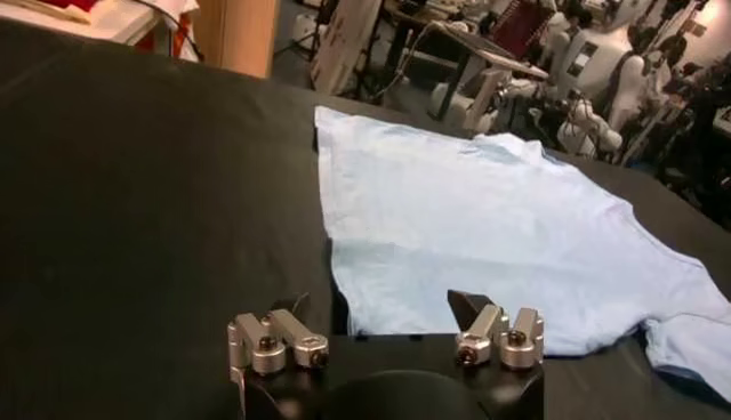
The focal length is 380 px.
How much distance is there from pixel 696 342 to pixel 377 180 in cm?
39.6

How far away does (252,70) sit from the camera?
1.560 m

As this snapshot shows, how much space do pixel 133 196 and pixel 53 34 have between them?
1.236 feet

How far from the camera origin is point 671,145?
3018mm

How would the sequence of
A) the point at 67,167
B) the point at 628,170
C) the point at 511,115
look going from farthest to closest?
the point at 511,115 → the point at 628,170 → the point at 67,167

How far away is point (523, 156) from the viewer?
70.7 cm

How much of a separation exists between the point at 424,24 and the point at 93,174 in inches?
82.57

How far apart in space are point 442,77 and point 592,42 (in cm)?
224.7

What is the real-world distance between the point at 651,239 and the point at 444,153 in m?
0.357

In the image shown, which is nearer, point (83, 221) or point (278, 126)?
point (83, 221)

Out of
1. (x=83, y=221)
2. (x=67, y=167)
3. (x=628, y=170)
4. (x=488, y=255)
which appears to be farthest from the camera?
(x=628, y=170)

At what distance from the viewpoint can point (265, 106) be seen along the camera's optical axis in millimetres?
551

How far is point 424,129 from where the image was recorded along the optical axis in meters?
0.671

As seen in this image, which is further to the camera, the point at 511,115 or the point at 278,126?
the point at 511,115

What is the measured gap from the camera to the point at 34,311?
0.233 meters

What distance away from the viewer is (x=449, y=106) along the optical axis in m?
2.814

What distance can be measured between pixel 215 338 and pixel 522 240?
0.377 metres

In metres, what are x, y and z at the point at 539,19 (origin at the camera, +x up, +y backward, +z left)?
(0.888, -1.728, -0.806)

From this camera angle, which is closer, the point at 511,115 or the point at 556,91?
the point at 556,91

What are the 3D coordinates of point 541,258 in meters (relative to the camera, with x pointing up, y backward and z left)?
(-0.058, -0.456, -0.214)

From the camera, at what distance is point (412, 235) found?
41.2 cm

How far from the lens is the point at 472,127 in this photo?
1.976 meters

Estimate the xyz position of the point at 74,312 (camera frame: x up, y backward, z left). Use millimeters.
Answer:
(-65, -240, 188)
